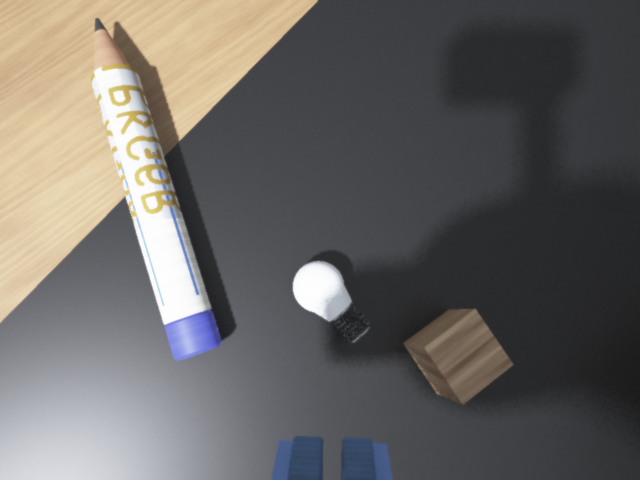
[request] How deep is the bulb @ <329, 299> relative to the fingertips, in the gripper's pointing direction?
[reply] 6.6 centimetres.
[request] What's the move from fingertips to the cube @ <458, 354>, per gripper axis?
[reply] Right: 4.6 centimetres / up: 0.4 centimetres / forward: 6.0 centimetres.
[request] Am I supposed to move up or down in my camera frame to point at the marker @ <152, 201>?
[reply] Up.
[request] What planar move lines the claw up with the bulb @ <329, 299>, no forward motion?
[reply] Left: 0.2 centimetres / up: 2.3 centimetres.
